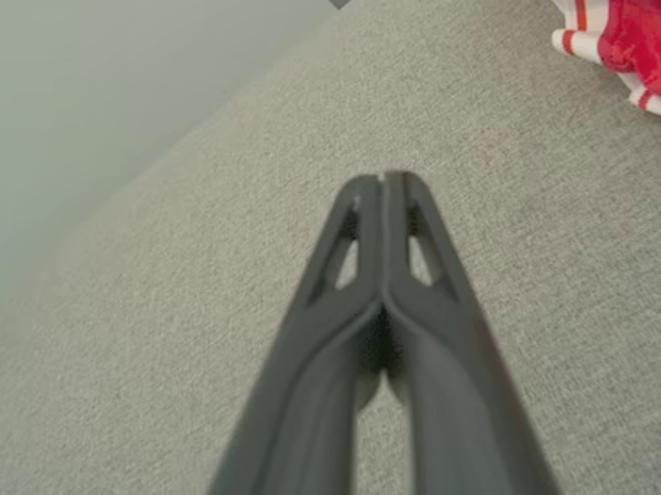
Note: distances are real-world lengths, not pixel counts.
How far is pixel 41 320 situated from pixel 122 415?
0.524 ft

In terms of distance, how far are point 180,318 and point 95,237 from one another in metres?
0.18

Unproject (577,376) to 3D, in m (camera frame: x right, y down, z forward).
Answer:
(0.063, 0.033, 0.187)

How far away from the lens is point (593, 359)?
18.6cm

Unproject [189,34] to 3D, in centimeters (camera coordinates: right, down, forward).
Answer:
(-12.5, -19.0, 61.8)

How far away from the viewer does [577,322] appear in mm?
193

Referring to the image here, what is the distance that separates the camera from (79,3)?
0.58 metres

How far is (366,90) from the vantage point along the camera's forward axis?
0.32m

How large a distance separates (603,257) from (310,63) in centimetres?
24.1

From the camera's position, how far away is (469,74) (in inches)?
10.83

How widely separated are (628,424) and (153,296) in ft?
0.79

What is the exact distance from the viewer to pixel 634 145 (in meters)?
0.21

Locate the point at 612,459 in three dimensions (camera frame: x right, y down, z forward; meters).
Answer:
(0.066, 0.049, 0.173)

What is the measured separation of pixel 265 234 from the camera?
0.31 metres

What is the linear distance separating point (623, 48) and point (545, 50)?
0.189 ft

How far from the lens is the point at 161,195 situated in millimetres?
430

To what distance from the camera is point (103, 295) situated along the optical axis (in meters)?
0.41
